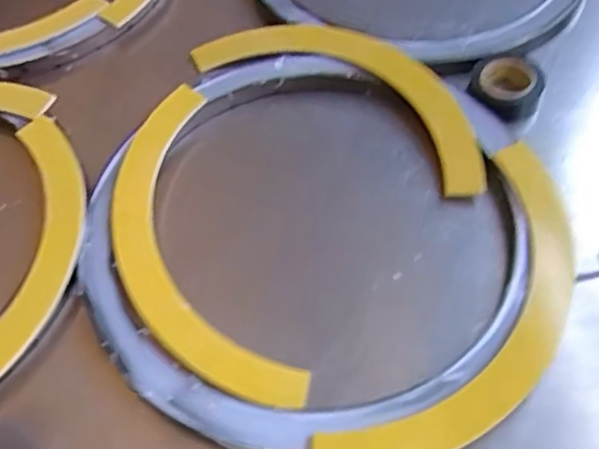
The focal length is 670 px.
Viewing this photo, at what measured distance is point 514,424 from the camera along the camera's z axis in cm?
40.9

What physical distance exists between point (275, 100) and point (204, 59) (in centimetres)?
8.3

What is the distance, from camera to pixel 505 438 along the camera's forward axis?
15.88 inches

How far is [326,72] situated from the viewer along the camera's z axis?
579 mm

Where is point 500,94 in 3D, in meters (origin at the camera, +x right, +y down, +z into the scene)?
(0.165, -0.107, 0.547)

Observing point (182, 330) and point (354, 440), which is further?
point (182, 330)

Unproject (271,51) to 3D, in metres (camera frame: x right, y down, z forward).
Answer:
(-0.025, -0.155, 0.596)

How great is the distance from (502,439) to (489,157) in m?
0.213

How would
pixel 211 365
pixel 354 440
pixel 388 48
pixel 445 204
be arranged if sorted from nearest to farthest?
pixel 354 440, pixel 211 365, pixel 445 204, pixel 388 48

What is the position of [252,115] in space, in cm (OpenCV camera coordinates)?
(-4.0, -9.4, 57.5)

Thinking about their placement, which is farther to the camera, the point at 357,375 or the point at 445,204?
the point at 445,204

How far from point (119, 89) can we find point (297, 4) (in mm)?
184

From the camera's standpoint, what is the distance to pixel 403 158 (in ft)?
1.773

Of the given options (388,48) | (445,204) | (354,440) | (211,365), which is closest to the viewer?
(354,440)

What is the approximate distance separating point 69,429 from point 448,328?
0.826 feet

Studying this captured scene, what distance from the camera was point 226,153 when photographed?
1.835 feet

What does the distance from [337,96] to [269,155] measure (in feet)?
0.260

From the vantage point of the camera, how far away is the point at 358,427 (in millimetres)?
399

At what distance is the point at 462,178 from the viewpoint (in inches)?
20.05

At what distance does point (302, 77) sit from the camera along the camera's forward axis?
0.580 meters

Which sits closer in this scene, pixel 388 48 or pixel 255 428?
pixel 255 428

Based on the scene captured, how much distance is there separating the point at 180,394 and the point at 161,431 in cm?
2.7

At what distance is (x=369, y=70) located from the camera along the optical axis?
22.45 inches
